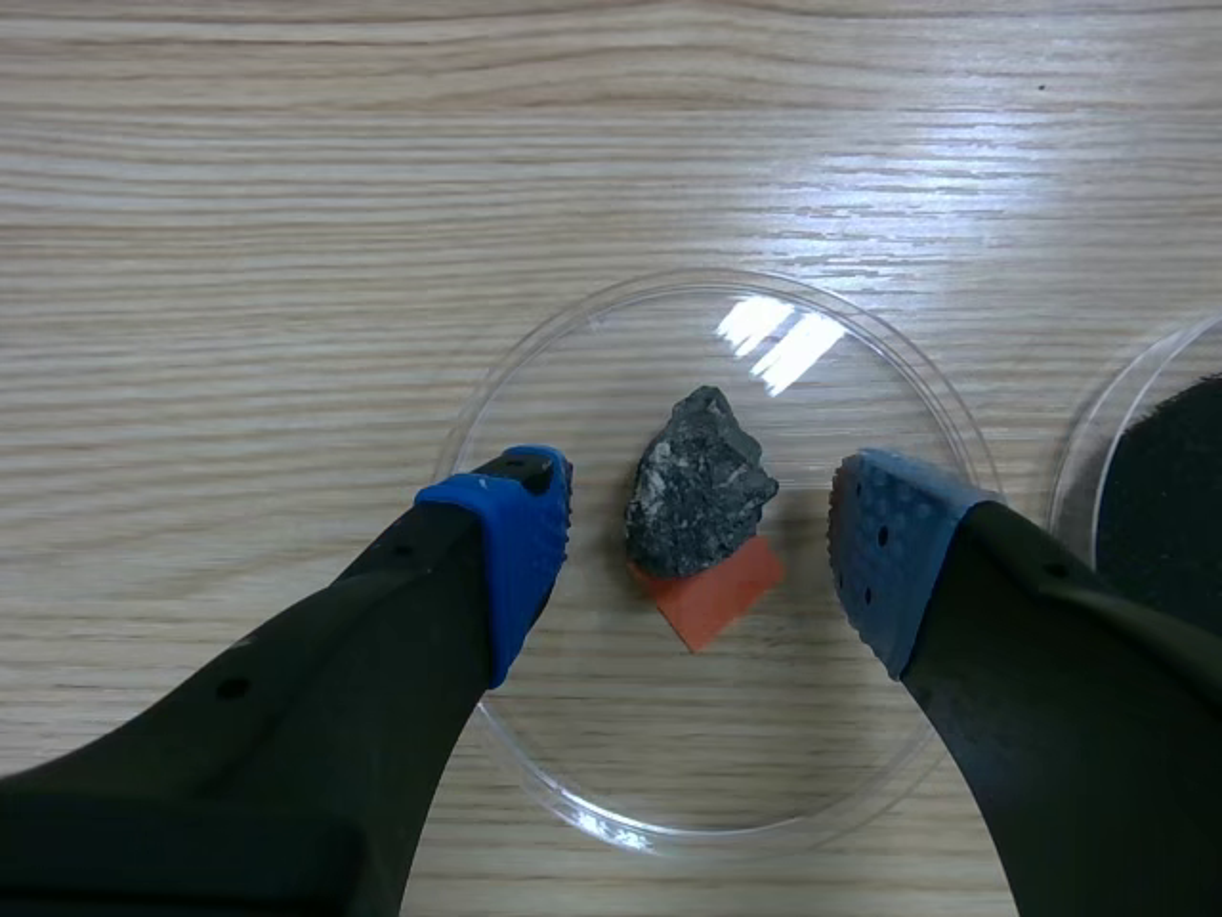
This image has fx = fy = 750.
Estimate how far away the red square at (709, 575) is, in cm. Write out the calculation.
True span ≈ 2.1 cm
Opposite edges: (661, 611), (761, 537)
Span in pixels = √((761 - 661)² + (611 - 537)²) = 124 px
Distance = focal length · true span / span in pixels = 750 · 2.1 / 124 = 12.7 cm
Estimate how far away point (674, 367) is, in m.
0.129
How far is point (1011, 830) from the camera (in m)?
0.092
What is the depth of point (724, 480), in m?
0.111
